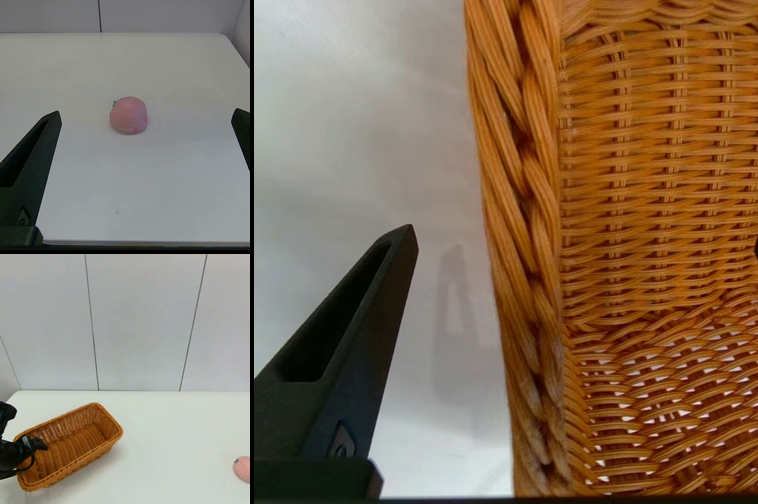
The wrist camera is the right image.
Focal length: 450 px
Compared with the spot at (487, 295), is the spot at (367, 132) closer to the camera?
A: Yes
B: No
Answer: A: Yes
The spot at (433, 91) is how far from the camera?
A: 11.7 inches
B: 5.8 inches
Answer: B: 5.8 inches
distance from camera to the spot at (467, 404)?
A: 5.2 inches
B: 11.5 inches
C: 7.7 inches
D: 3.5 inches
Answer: C: 7.7 inches
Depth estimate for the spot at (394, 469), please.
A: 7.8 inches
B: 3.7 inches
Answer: A: 7.8 inches
